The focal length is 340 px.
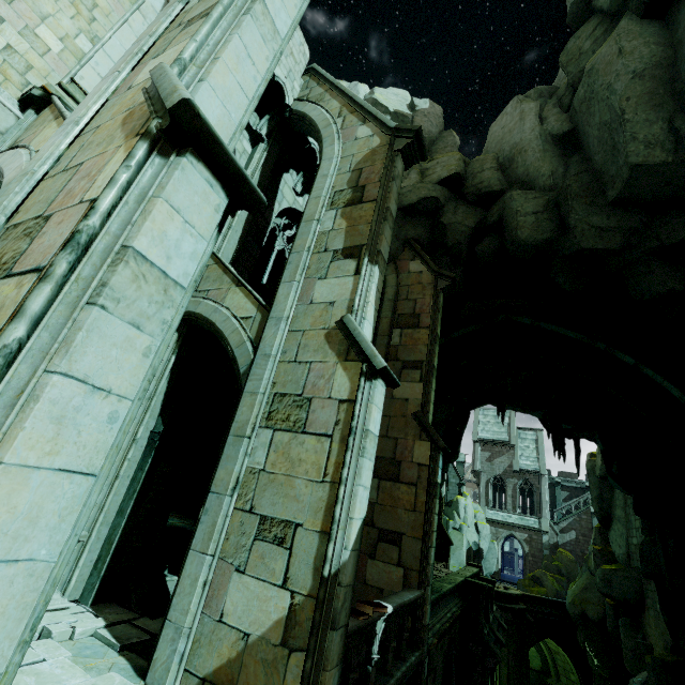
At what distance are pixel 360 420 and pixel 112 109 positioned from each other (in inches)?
194

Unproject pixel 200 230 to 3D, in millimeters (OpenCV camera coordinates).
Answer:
(-1055, -832, 2547)

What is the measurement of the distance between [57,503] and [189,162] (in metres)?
2.27

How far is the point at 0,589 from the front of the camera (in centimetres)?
154

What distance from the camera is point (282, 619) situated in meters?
4.54

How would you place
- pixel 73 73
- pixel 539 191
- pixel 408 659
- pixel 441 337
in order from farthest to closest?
pixel 441 337 > pixel 539 191 > pixel 408 659 > pixel 73 73

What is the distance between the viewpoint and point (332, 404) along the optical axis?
5.77 meters

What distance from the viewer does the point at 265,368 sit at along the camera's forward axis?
665cm

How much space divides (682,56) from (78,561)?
18057 mm

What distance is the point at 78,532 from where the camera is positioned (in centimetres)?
197

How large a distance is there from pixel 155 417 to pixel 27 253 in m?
6.54

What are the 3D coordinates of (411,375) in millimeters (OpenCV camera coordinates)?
(2376, 1124, 11789)

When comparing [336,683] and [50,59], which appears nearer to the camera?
[336,683]

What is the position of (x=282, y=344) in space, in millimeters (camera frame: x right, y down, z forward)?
(-1202, 32, 6809)

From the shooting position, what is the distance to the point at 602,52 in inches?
408

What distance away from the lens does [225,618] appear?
15.9 ft

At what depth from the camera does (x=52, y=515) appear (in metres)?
1.72

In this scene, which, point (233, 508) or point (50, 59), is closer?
point (233, 508)

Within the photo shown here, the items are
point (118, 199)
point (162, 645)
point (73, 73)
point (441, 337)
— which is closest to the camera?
point (118, 199)

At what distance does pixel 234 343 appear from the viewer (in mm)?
7488

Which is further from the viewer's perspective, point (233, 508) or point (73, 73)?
point (73, 73)

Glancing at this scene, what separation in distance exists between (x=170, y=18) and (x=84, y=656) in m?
9.30

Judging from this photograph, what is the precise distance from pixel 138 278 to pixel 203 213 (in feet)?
2.51
